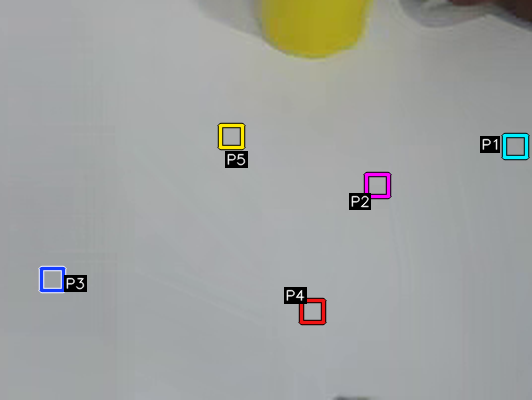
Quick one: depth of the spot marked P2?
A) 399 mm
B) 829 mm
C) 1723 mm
A) 399 mm
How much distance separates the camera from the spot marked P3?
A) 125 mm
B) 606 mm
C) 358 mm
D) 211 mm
C) 358 mm
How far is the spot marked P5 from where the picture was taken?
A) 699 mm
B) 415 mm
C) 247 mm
B) 415 mm
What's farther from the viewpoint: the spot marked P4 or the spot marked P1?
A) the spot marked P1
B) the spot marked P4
A) the spot marked P1
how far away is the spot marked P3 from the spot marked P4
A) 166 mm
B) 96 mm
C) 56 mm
B) 96 mm
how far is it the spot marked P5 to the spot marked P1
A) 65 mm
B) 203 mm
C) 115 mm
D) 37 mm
C) 115 mm
